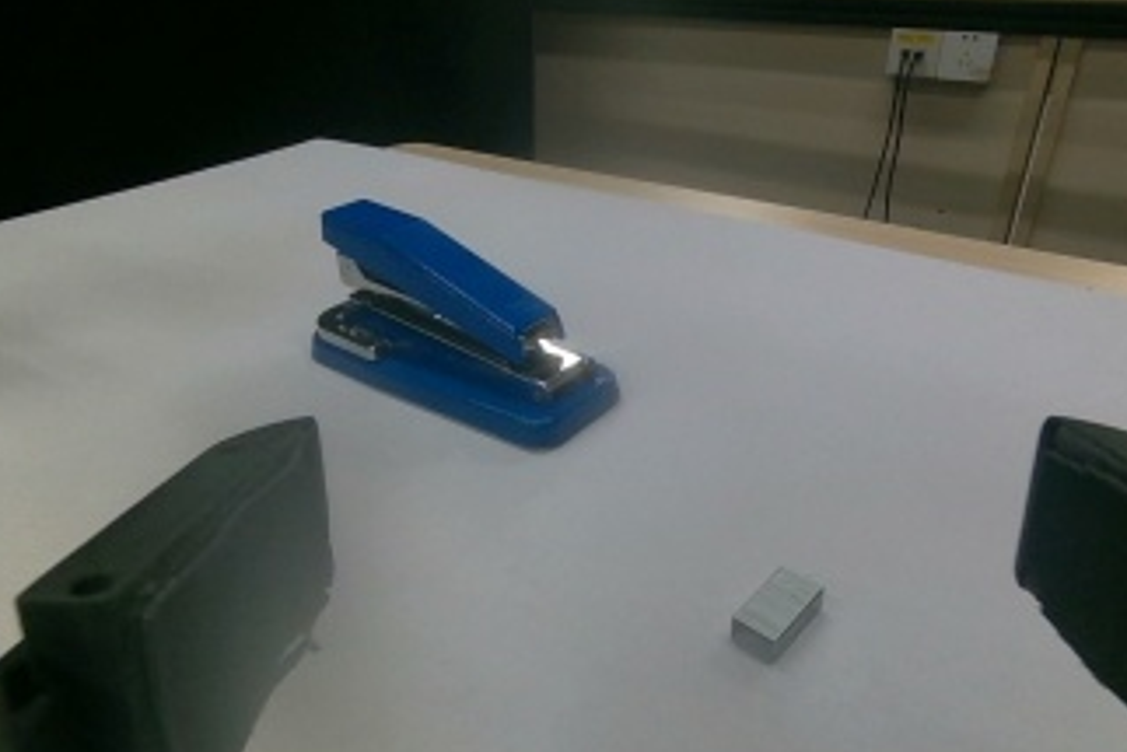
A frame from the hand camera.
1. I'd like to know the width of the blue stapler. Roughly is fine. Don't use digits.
six centimetres
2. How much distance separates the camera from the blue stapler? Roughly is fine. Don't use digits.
twenty-nine centimetres
